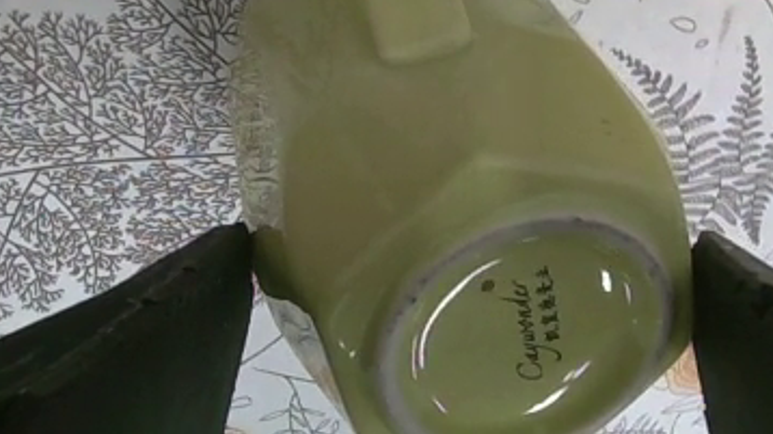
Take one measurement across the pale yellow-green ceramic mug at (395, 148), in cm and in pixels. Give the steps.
Physical size: about 6.2 cm
Edges: (258, 259), (558, 16)
Apparent size = sqrt((558 - 258)^2 + (259 - 16)^2) = 386 px
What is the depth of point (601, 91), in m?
0.127
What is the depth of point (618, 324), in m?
0.125
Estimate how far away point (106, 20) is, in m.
0.198
